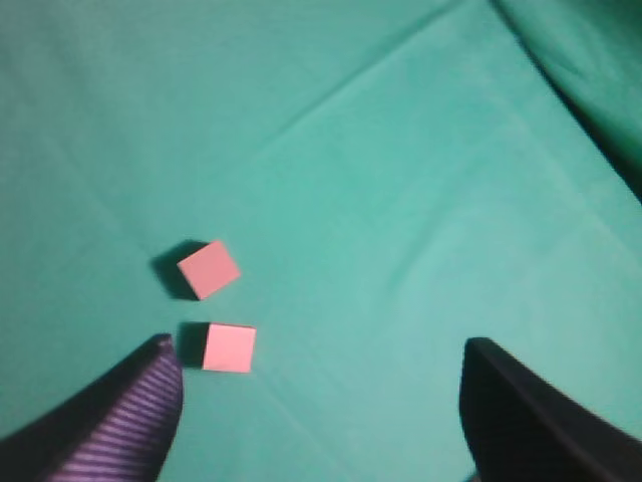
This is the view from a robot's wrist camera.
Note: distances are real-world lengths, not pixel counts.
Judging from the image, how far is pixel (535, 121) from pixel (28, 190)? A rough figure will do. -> Approximately 0.40 metres.
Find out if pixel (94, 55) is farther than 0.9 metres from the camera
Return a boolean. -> False
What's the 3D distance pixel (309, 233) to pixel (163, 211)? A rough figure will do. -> About 0.11 metres.
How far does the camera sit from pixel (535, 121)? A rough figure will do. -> Estimated at 0.44 metres.
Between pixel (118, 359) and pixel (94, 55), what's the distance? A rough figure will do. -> I get 0.21 metres.
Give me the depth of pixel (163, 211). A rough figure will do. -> Pixel (163, 211) sits about 0.35 metres away.
